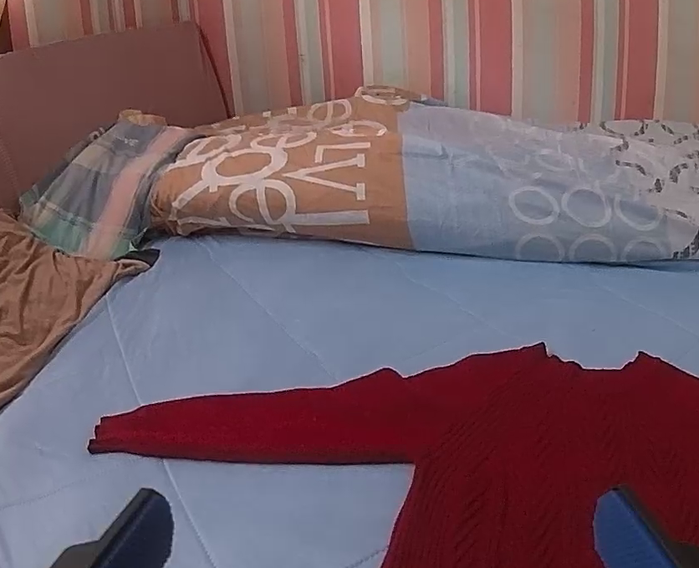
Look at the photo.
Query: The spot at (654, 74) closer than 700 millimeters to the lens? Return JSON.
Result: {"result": false}
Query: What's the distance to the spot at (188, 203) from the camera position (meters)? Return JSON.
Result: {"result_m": 1.063}
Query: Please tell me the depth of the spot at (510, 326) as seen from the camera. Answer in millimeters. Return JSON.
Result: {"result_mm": 714}
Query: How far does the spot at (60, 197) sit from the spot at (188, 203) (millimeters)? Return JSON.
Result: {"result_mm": 352}
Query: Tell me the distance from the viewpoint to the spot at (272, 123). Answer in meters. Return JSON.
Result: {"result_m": 1.437}
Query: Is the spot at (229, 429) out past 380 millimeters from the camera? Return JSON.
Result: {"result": true}
